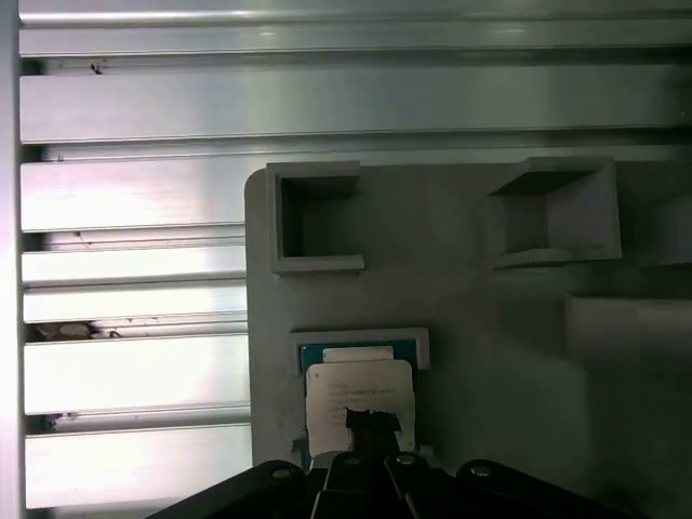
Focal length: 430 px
- Is the grey holder near (x=558, y=200) small enough across to fit a 8 centimetres opening?
- Yes.
